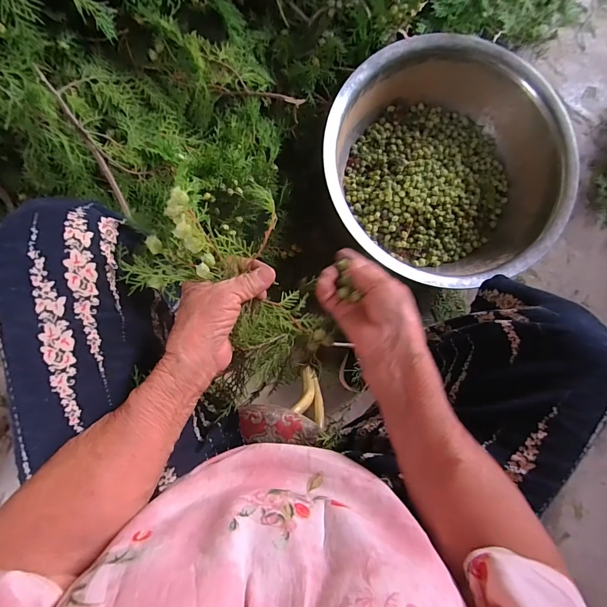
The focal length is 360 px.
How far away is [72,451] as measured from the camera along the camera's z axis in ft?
0.879

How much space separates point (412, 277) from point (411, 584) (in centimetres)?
47.1

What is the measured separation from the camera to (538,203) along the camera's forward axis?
2.243 ft

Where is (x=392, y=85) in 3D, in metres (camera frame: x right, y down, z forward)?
(0.173, -0.424, 0.704)

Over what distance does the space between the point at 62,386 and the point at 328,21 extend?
0.694m

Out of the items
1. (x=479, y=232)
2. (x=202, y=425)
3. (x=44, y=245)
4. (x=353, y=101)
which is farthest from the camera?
(x=479, y=232)

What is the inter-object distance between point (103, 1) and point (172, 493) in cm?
59.1

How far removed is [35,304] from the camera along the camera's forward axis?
0.884 feet

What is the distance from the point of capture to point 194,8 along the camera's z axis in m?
0.528

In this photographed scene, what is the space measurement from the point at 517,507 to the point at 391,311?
0.579ft

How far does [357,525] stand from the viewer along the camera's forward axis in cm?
24.9

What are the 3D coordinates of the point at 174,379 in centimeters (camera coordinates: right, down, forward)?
(-10.3, 6.1, 28.9)

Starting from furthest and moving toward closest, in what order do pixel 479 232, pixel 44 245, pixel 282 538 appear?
pixel 479 232
pixel 44 245
pixel 282 538

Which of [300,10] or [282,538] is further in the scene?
[300,10]

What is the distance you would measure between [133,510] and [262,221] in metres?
0.502

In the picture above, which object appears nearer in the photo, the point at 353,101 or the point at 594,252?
the point at 353,101

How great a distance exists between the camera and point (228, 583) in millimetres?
201

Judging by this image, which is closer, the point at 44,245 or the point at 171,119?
the point at 44,245

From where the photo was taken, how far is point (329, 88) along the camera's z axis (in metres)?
0.697

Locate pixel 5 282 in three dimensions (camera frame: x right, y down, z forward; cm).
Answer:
(-22.1, -1.5, 26.8)

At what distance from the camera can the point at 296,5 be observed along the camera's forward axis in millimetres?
616

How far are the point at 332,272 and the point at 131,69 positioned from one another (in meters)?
0.469

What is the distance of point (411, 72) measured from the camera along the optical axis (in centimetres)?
69.3
